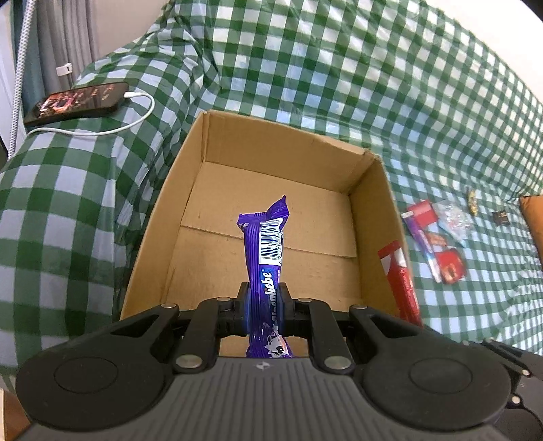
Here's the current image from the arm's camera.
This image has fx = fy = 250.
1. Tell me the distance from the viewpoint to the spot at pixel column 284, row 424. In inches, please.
1.5
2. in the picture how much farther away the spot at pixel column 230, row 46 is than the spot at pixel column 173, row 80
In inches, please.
3.3
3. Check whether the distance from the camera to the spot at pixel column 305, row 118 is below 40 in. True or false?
True
